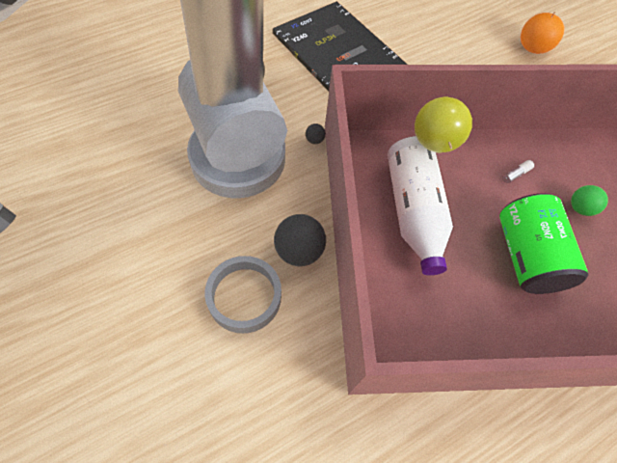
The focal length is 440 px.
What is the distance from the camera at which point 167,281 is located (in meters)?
0.56

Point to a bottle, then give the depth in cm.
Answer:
(420, 203), 55.4 cm

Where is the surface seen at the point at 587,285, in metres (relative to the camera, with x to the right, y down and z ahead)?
(0.363, 0.071, 0.582)

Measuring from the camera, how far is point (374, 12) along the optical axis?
0.83 m

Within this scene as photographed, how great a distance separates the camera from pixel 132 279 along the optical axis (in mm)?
554

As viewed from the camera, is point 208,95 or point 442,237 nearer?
point 208,95

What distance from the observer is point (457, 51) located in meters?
0.79

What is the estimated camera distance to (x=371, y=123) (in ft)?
2.22

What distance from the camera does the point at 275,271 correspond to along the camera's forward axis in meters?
0.54

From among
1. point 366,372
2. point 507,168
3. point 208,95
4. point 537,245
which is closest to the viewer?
point 366,372

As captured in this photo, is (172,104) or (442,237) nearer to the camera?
(442,237)

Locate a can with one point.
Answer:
(542, 244)

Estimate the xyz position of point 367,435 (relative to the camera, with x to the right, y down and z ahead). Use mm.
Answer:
(65, 224, 484)

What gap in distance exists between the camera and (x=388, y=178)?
64.6cm

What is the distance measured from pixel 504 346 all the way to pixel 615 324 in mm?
150

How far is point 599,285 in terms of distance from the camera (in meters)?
0.58

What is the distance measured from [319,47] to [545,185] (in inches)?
16.82

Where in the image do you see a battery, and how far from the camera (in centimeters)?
(518, 171), 64.8 centimeters

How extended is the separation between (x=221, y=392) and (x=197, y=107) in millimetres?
334

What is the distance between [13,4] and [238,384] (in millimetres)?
417
